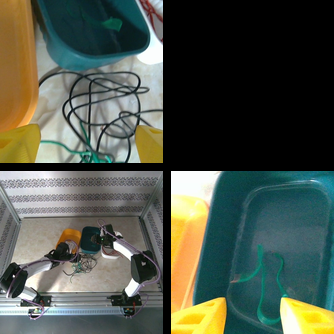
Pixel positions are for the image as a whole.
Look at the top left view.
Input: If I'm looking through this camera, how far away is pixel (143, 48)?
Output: 0.186 m
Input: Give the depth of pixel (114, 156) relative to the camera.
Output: 0.190 m
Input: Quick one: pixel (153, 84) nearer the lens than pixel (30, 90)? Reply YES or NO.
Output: NO
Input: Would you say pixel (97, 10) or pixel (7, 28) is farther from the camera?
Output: Pixel (97, 10)
